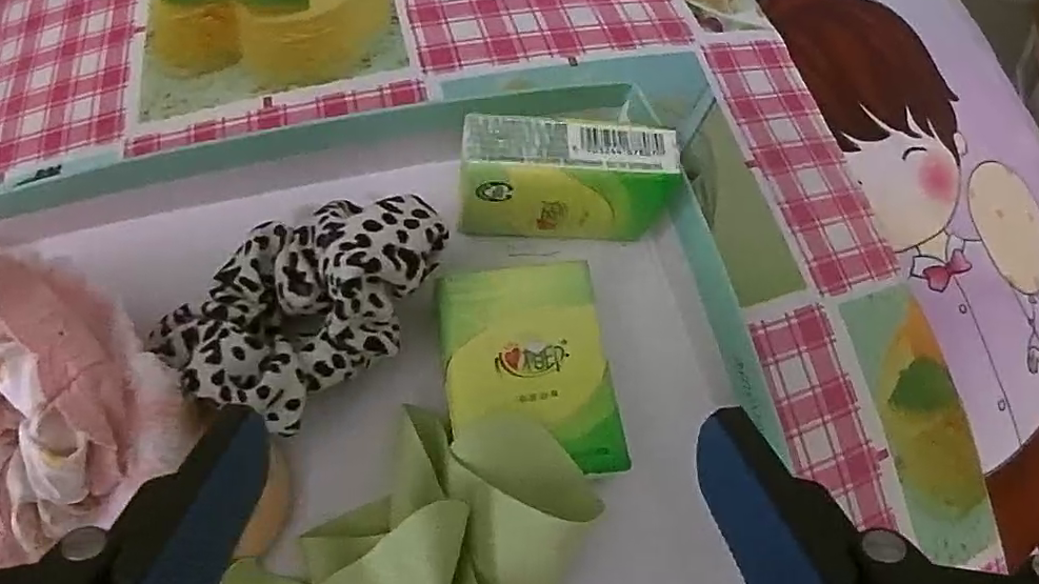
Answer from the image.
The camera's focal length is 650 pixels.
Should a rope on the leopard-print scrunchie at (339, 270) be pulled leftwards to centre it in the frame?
no
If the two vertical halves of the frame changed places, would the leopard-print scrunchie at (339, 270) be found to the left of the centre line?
no
